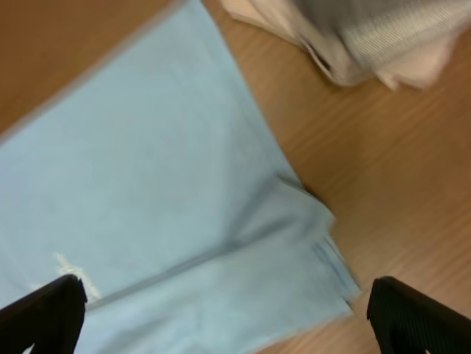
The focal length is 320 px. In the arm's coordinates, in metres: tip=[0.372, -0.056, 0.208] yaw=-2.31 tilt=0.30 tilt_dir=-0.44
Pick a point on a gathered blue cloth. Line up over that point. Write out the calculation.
Gathered blue cloth: at (136, 193)
Spot straight below the gripper: (248, 180)
Gap right in the picture ≈ -0.113 m
Gap up in the picture ≈ -0.017 m
Picture right, in the arm's axes = (cos(yaw), sin(yaw)) = (cos(-2.31), sin(-2.31)) = (-0.674, -0.739)
Picture up, in the arm's axes = (-sin(yaw), cos(yaw)) = (0.739, -0.674)
Move = gap right * picture right + gap up * picture up = -0.113 * (-0.674, -0.739) + (-0.017) * (0.739, -0.674) = (0.064, 0.095) m
Goal = tip + move = (0.372, -0.056) + (0.064, 0.095) = (0.436, 0.039) m
Distance to move = sqrt(0.064^2 + 0.095^2) = 0.115 m
Lined up before the move (within 0.02 m)? 0.115 >= 0.02, so no
